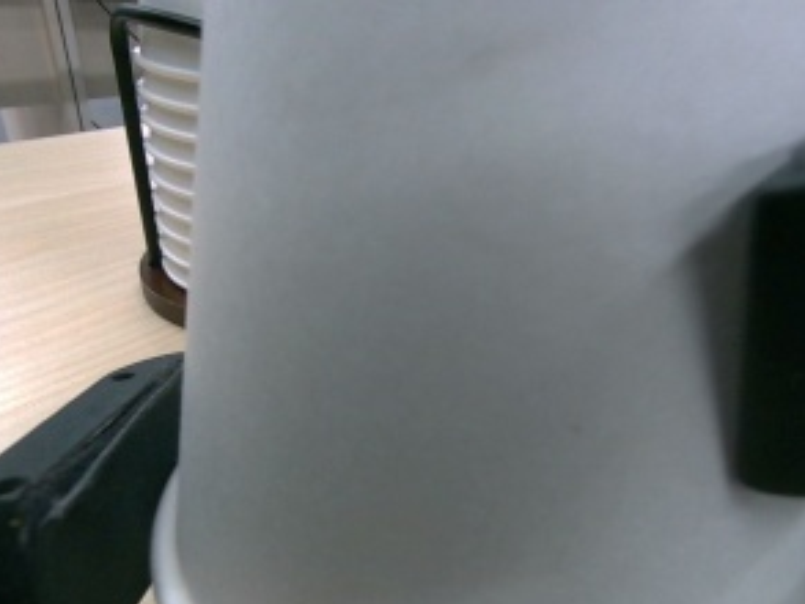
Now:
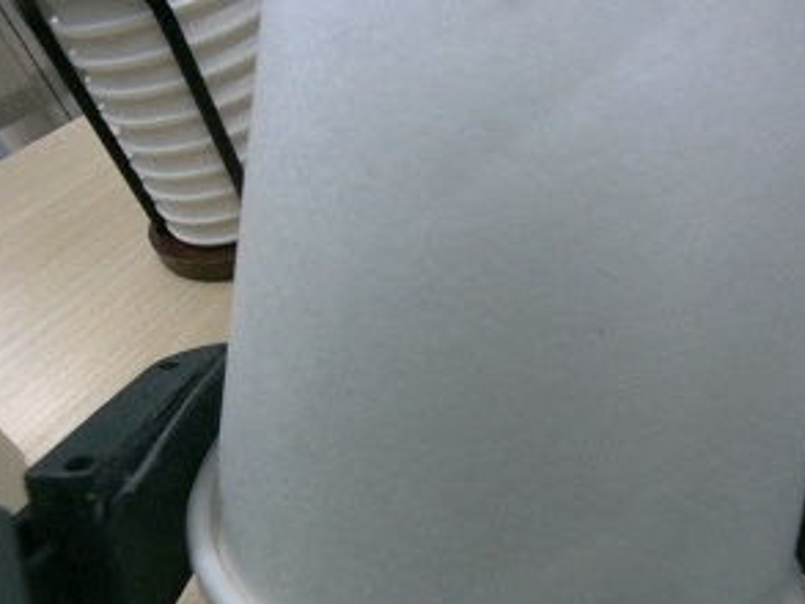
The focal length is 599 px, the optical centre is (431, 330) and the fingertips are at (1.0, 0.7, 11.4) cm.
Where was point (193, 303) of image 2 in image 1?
[163, 343]
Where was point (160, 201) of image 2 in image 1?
[165, 237]
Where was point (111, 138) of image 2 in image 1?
[143, 165]
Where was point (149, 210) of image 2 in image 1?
[151, 241]
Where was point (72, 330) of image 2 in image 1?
[27, 332]
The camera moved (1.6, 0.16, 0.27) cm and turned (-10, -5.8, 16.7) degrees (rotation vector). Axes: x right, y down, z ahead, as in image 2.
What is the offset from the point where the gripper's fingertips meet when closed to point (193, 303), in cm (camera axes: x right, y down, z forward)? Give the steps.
Match in image 1: (163, 343)
Lens distortion: small
Without the rotation = (163, 343) rotated by (10, 5.8, -16.7) degrees = (231, 306)
Shift in x = 231 − 193 = 38 px
Pixels from centre = 231 − 431 = -200 px
Depth = (focal length × move right − pixels from centre × move ahead) / shift = (599 × 1.6 − (-200) × 0.27) / 38 = (958.4 − (-54)) / 38 = 1012.4 / 38 = 26.6 cm
Right of the camera = (x − centre x) × depth / focal length = (193 − 431) × 26.6 / 599 = -10.6 cm
Down from the camera = (y − centre y) × depth / focal length = (303 − 330) × 26.6 / 599 = -1.2 cm
Offset = (right, down, depth) − fingertips = (-10.6, -1.2, 26.6) − (1.0, 0.7, 11.4) = (-11.6, -1.9, 15.2) cm
If I closed now, would that point be between the fingertips? no
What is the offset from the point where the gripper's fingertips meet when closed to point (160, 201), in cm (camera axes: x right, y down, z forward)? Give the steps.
Match in image 1: (165, 237)
Lens distortion: small
Without the rotation = (165, 237) rotated by (10, 5.8, -16.7) degrees = (197, 206)
Shift in x = 197 − 160 = 37 px
Pixels from centre = 197 − 431 = -234 px
Depth = (focal length × move right − pixels from centre × move ahead) / shift = (599 × 1.6 − (-234) × 0.27) / 37 = (958.4 − (-63.18)) / 37 = 1021.58 / 37 = 27.6 cm
Right of the camera = (x − centre x) × depth / focal length = (160 − 431) × 27.6 / 599 = -12.5 cm
Down from the camera = (y − centre y) × depth / focal length = (201 − 330) × 27.6 / 599 = -5.9 cm
Offset = (right, down, depth) − fingertips = (-12.5, -5.9, 27.6) − (1.0, 0.7, 11.4) = (-13.5, -6.6, 16.2) cm
If I closed now, would that point be between the fingertips? no
